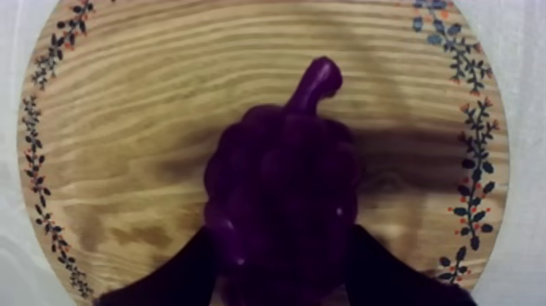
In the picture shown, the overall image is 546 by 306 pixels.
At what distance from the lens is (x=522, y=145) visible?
5.37 inches

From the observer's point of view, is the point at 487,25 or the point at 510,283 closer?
the point at 487,25

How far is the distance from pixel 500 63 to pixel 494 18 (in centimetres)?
2.4

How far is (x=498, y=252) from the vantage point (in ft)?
0.50

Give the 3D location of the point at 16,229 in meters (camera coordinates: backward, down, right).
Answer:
(-0.228, 0.073, -0.253)

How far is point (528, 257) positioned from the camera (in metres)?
0.15

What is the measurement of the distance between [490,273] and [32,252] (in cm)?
38.3

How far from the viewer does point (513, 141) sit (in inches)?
5.40

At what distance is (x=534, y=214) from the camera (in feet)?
0.47

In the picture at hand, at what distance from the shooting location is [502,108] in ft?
0.44

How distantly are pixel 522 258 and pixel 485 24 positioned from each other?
5.86 inches

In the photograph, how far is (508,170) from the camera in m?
0.14

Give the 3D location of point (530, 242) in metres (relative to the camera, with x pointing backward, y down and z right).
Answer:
(-0.147, 0.057, 0.167)

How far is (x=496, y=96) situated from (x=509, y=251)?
0.10 m

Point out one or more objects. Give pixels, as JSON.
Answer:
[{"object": "board", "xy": [122, 122]}, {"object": "grapes", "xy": [280, 187]}]

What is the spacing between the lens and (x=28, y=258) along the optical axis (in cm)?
23.5
